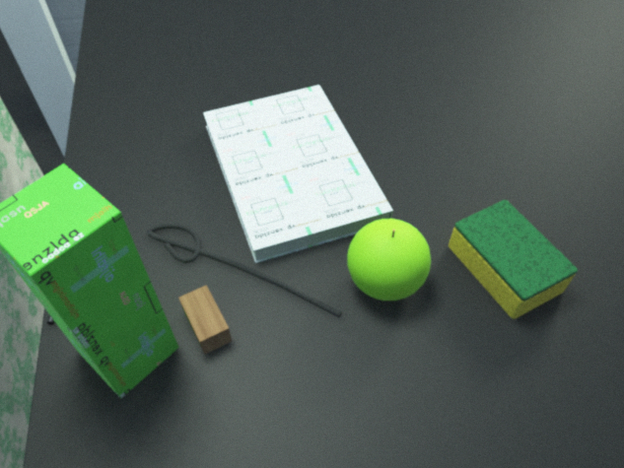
The camera depth at the block at (205,319) is 0.52 m.
Along the camera's viewing axis, the book at (293,172) is 0.64 m out.
The segment joining the block at (205,319) and the book at (293,172) has a length of 0.21 m.
Of the sponge at (511,258) and the spot at (207,451), the camera is closer to the spot at (207,451).
Between the spot at (117,330) and the spot at (34,361), the one closer to the camera is the spot at (117,330).
